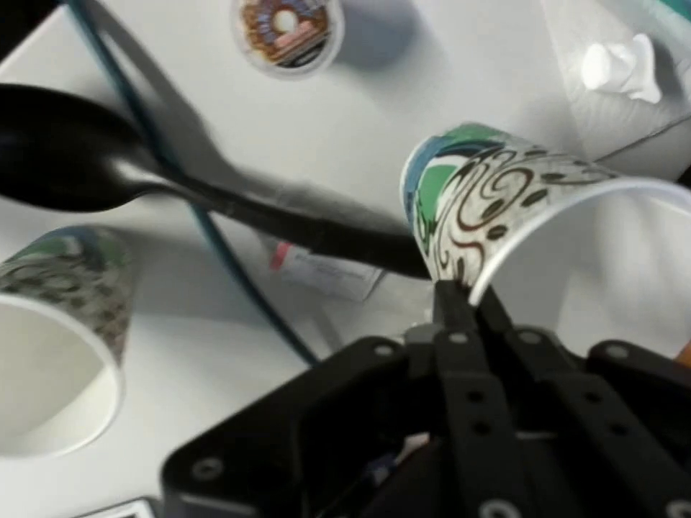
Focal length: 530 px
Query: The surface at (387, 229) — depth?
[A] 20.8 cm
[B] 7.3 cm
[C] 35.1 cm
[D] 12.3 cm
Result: C
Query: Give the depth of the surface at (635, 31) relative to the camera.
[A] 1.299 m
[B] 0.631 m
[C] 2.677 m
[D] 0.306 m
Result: D
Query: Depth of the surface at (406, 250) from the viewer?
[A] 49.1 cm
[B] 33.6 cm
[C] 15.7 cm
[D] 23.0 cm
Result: B
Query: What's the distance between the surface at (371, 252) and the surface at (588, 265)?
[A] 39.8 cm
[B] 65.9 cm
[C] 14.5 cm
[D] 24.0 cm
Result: C
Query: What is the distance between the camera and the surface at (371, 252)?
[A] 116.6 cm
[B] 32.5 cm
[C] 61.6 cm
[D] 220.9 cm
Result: B
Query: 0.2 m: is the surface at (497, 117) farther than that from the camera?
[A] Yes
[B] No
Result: A
